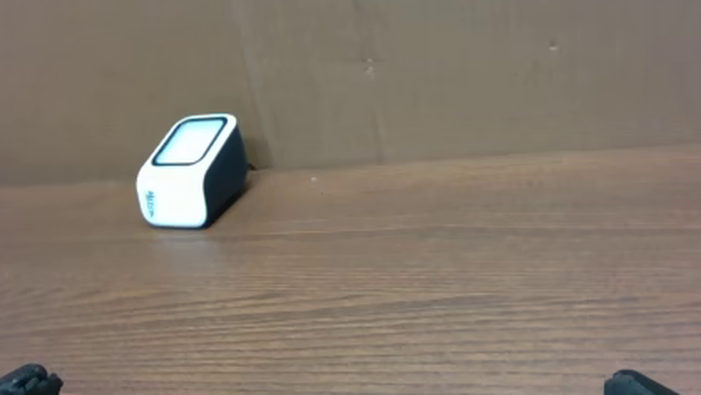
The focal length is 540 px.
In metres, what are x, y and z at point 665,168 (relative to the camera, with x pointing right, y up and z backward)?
(0.300, 0.028, -0.518)

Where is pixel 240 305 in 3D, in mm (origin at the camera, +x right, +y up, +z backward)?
(-90, -88, -443)

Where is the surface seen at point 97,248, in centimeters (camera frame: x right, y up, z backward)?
(-27.4, -5.5, -58.3)

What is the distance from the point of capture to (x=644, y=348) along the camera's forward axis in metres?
0.328

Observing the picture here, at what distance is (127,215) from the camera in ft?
2.127

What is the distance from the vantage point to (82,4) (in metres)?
0.667

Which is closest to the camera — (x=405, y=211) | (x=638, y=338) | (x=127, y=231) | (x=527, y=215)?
(x=638, y=338)

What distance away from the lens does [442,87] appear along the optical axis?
59.1cm

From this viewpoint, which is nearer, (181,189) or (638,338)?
(638,338)

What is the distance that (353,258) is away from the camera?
1.560 ft

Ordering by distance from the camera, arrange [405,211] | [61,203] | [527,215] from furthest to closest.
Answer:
[61,203] → [405,211] → [527,215]

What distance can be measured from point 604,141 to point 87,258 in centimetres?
55.9

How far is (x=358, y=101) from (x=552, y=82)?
0.209 m

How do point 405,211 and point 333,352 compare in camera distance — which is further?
point 405,211

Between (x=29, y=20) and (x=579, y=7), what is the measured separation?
66.9 cm

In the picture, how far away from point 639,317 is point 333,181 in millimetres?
357

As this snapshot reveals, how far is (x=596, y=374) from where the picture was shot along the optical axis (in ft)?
1.042

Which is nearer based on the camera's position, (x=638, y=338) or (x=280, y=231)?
(x=638, y=338)

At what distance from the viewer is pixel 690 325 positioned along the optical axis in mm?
338

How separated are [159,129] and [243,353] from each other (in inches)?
17.04

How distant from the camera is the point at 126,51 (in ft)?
2.236

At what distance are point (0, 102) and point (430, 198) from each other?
0.662 meters

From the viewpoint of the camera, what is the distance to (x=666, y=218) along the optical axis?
1.459 feet
